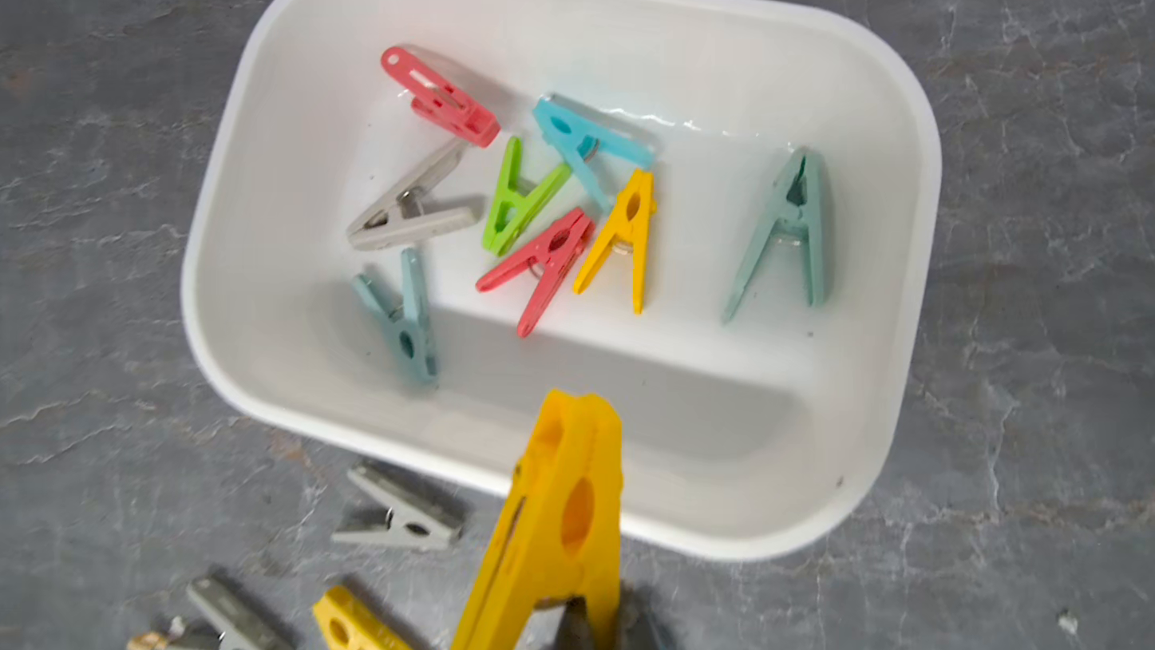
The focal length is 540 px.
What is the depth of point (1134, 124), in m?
0.215
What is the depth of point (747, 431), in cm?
22.0
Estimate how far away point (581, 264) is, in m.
0.237
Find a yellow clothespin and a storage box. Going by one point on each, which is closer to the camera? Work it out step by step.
Yellow clothespin: pixel (545, 548), depth ~ 7.7 cm
Storage box: pixel (248, 108), depth ~ 20.0 cm
Compare the depths: 7.7 < 20.0
Answer: yellow clothespin
